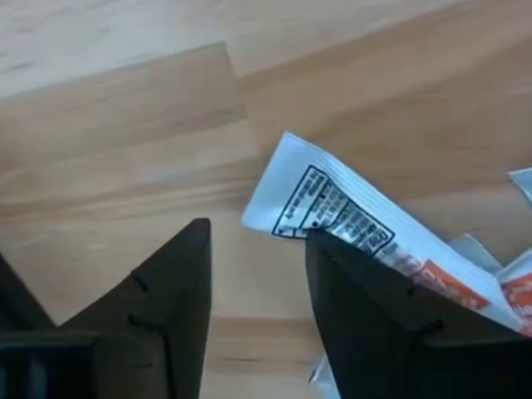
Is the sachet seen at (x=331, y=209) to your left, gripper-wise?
No.
